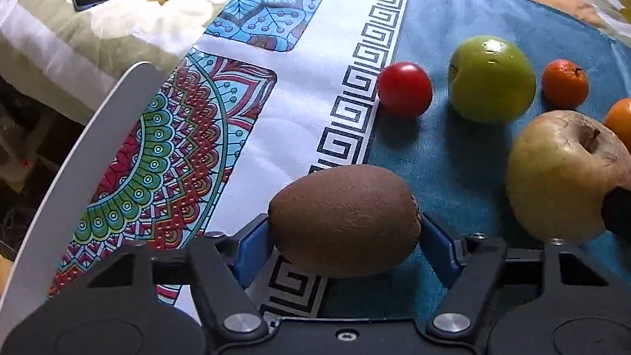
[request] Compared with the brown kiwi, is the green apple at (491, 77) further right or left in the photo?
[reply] Right
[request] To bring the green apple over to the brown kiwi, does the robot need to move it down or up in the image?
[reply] Down
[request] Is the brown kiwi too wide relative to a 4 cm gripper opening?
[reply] Yes
